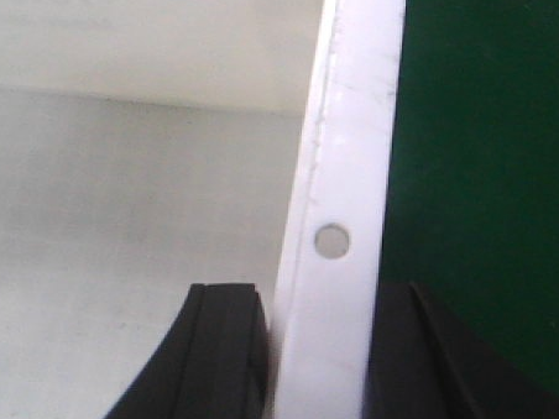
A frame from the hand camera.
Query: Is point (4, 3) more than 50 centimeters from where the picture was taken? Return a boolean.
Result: false
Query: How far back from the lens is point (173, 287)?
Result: ~32.1 centimeters
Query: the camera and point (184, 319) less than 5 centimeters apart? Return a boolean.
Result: false
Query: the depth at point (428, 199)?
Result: ~39.8 centimeters
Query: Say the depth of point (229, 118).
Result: ~35.4 centimeters
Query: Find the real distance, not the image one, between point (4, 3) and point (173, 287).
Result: ~15.4 centimeters
